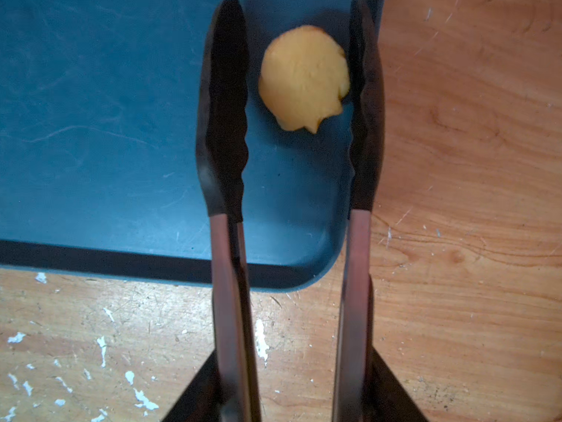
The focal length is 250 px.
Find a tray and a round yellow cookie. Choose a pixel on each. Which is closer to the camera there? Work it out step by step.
Tray: pixel (62, 129), depth ≈ 13.0 cm
Round yellow cookie: pixel (304, 78), depth ≈ 10.6 cm
Compare the depths: 10.6 < 13.0
Answer: round yellow cookie
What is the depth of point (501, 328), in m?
0.172
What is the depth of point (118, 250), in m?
0.147
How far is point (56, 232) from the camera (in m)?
0.143
